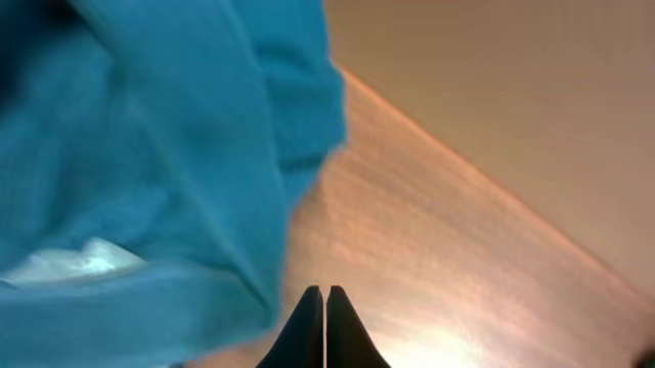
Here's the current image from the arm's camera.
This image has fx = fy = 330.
**Distance, point (627, 214) to point (442, 279)?
A. 172 millimeters B. 253 millimeters**
B

**Find the real distance, not the image one, between point (67, 233) and point (439, 322).
A. 707 millimeters B. 1431 millimeters C. 2897 millimeters D. 350 millimeters**
D

**How far is point (127, 200) located from point (329, 245)?
A. 993 millimeters B. 347 millimeters C. 205 millimeters D. 587 millimeters**
C

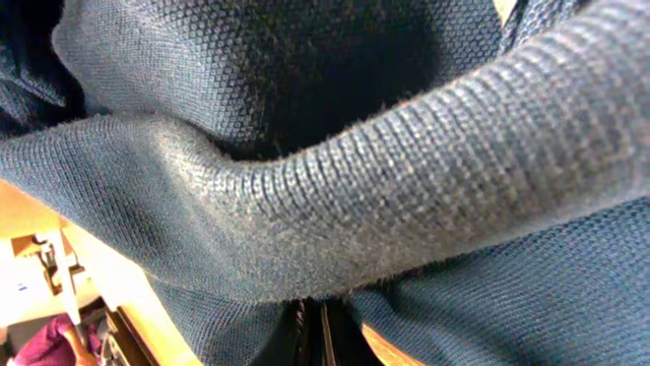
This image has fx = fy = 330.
**Distance, point (237, 182) to point (164, 131)?
A. 29 millimeters B. 61 millimeters**
A

**Find the real distance, not the image one, between point (289, 85) and point (362, 239).
A. 38 millimeters B. 67 millimeters**
A

**How far is point (196, 137) located from point (237, 312)?
A. 212 millimeters B. 51 millimeters C. 25 millimeters D. 104 millimeters**
B

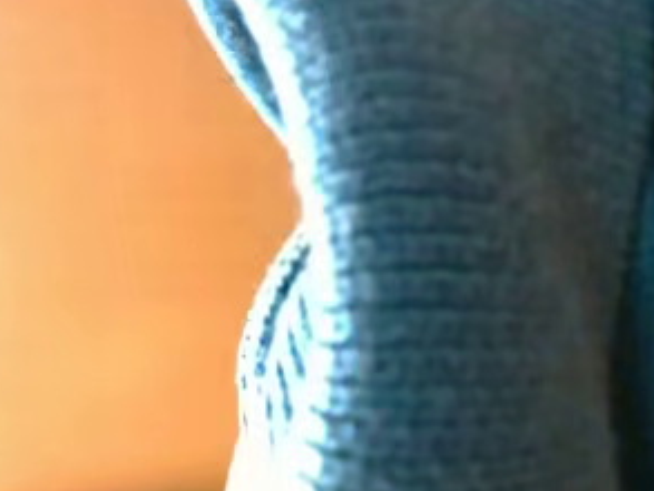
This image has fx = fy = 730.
**Distance, point (56, 164) to point (362, 132)?
A. 365 millimeters B. 173 millimeters**
A

**Find the real distance, not the image one, between point (204, 233) and point (159, 88).
A. 47 millimeters B. 82 millimeters**
B

**How far is point (3, 32) located from point (621, 268)?
A. 1303 millimeters B. 2467 millimeters C. 688 millimeters D. 364 millimeters**
D

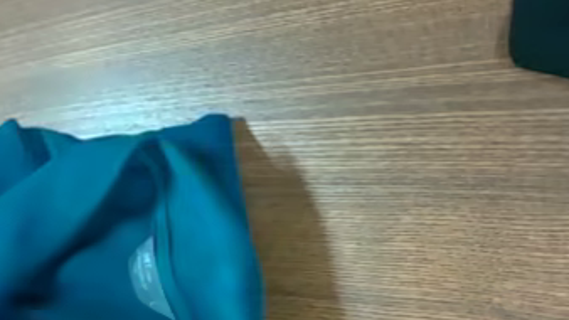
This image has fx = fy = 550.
**Distance, point (218, 147) to point (339, 167)?
A. 116 millimeters B. 71 millimeters**
B

**Find the real distance, not the image one, between point (416, 125) and point (448, 154).**
22 millimeters

**How far is point (189, 37) located from point (285, 189)?
A. 261 millimeters B. 123 millimeters**
B

